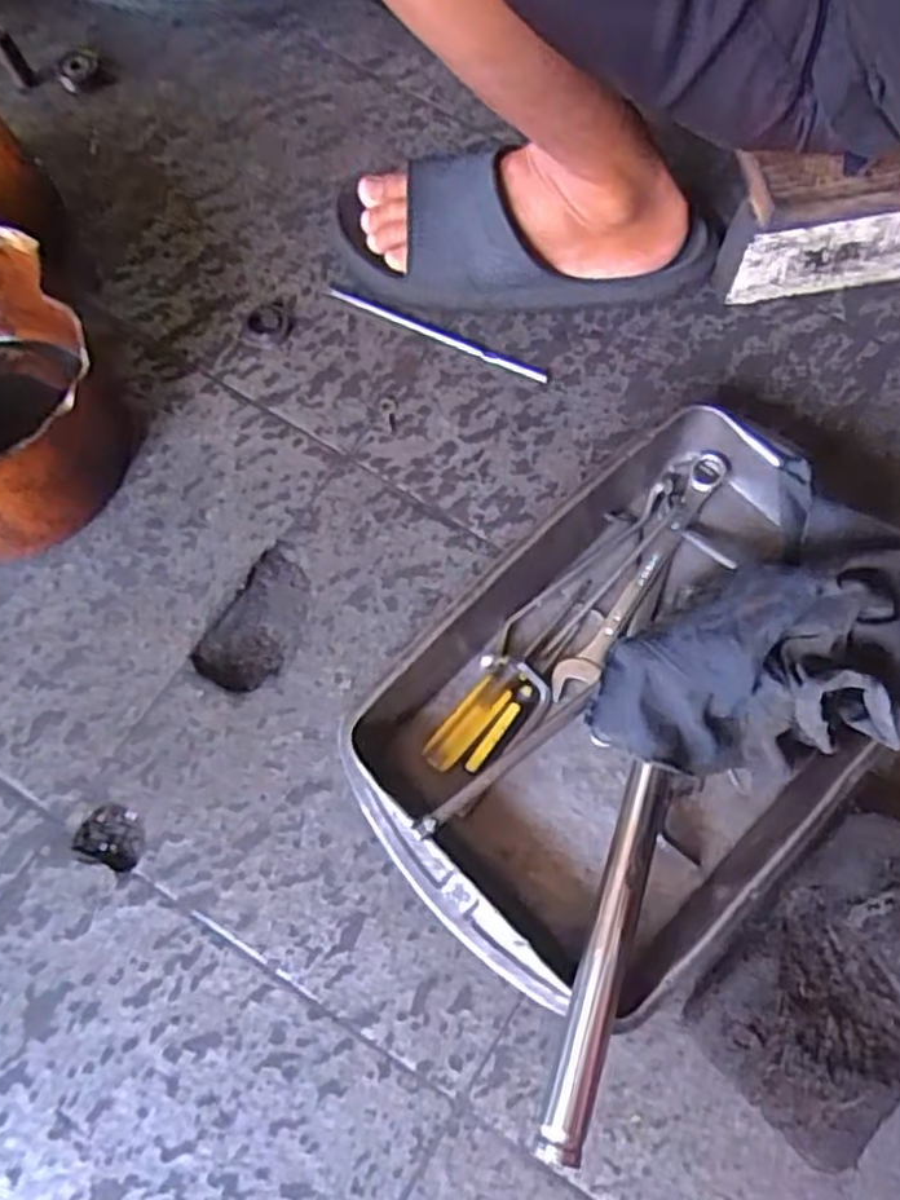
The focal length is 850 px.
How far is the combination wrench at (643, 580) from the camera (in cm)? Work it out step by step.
Opposite edges: (723, 456), (557, 702)
Physical size across the view: about 20.2 cm
Size in the image = sqrt((723 - 557)^2 + (702 - 456)^2) = 297 px
Depth = focal length * physical size / size in the image = 850 * 20.2 / 297 = 57.8 cm
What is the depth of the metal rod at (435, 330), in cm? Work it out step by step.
Opposite edges: (326, 289), (549, 380)
Physical size across the view: about 18.2 cm
Size in the image = sqrt((549 - 326)^2 + (380 - 289)^2) = 241 px
Depth = focal length * physical size / size in the image = 850 * 18.2 / 241 = 64.2 cm
